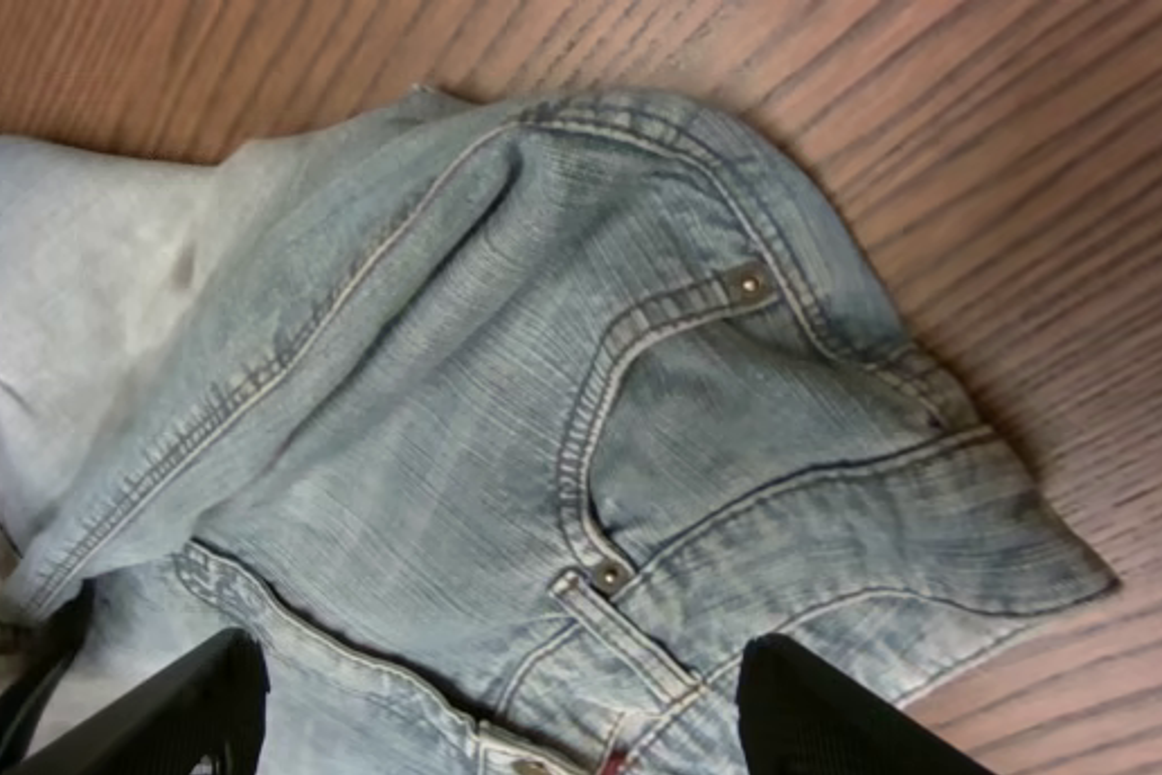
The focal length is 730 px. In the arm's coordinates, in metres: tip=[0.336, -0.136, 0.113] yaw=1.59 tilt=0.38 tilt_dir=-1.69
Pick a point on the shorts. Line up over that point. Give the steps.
Shorts: at (530, 386)
Where the gripper would land: (654, 398)
Gap right in the picture ≈ -0.034 m
Gap up in the picture ≈ -0.002 m
Picture right, in the arm's axes = (cos(yaw), sin(yaw)) = (cos(1.59), sin(1.59)) = (-0.019, 1.000)
Picture up, in the arm's axes = (-sin(yaw), cos(yaw)) = (-1.000, -0.019)
Move = gap right * picture right + gap up * picture up = -0.034 * (-0.019, 1.000) + (-0.002) * (-1.000, -0.019) = (0.003, -0.034) m
New position = tip + move = (0.336, -0.136) + (0.003, -0.034) = (0.339, -0.170) m
Distance to move = sqrt(0.003^2 + (-0.034)^2) = 0.034 m
Lined up to begin with (within 0.02 m)? 0.034 >= 0.02, so no
